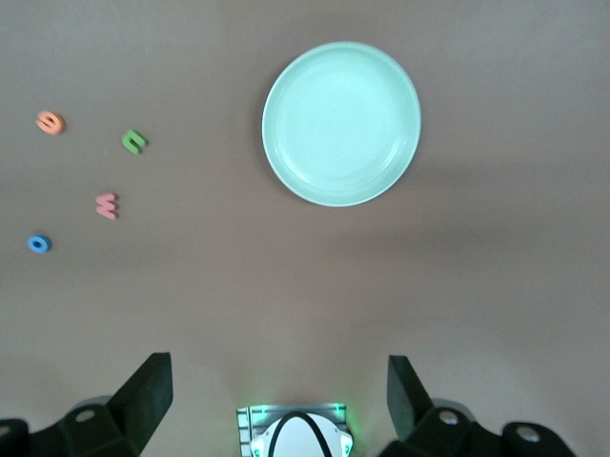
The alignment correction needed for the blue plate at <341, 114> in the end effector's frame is 5.8 centimeters right and 17.0 centimeters up.
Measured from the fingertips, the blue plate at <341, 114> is 37.4 centimeters away.
